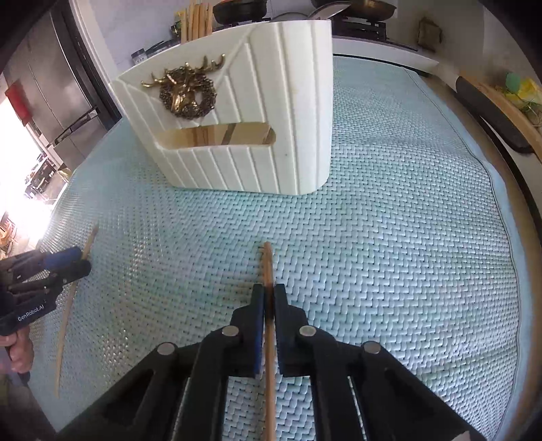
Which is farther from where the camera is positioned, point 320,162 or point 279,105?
point 320,162

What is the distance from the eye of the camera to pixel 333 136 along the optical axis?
7.65 inches

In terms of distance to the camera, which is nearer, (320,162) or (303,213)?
(320,162)

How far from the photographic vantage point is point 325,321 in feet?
0.373

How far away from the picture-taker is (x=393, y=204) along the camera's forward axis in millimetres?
145

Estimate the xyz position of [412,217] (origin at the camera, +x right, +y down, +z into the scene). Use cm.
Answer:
(11.4, -1.4, 13.6)

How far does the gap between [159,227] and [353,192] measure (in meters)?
0.169

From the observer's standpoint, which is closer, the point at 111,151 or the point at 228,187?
the point at 228,187

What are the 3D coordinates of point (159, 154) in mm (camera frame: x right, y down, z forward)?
(-89, -66, 147)

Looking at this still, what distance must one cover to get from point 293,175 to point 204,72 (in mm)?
87

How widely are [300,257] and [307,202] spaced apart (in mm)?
47

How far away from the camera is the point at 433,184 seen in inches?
5.74

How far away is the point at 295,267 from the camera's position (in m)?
0.134

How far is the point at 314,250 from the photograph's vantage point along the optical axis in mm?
137

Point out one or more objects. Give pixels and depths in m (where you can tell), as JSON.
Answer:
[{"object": "steel fridge", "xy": [50, 88]}, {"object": "mat", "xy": [406, 237], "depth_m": 0.129}]

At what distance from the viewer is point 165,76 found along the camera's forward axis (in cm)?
8.0

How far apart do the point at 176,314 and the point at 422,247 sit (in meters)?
0.184

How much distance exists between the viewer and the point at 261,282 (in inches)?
5.20
